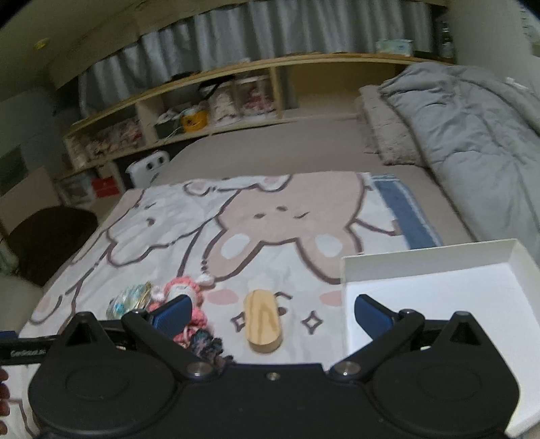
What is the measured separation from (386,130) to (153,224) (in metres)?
0.731

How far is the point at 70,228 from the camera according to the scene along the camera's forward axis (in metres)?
0.927

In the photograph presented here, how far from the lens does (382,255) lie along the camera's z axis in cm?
32.1

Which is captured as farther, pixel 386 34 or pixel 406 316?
pixel 386 34

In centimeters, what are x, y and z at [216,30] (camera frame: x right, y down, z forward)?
(-32.7, -111.9, 101.5)

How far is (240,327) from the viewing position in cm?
32.7

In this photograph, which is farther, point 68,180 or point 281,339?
point 68,180

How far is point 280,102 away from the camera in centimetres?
102.0

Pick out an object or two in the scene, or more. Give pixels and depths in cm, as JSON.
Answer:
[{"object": "long wooden shelf", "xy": [236, 98], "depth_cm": 110.5}, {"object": "pillow", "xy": [385, 125], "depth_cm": 70.5}, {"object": "wooden block", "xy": [263, 321], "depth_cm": 31.2}, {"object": "white box", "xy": [439, 270], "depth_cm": 32.3}, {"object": "grey duvet", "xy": [473, 118], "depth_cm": 48.3}]

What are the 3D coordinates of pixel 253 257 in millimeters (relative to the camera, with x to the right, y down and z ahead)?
(-38, 40, 432)

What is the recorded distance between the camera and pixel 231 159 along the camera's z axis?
825 mm

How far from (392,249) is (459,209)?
0.233m

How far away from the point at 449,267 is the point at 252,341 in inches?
12.09

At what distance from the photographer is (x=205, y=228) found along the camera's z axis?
520 mm

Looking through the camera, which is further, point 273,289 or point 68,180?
point 68,180

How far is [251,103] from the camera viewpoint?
3.614 ft

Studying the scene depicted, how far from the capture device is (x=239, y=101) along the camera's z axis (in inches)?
43.93

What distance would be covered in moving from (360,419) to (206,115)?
135.6 centimetres
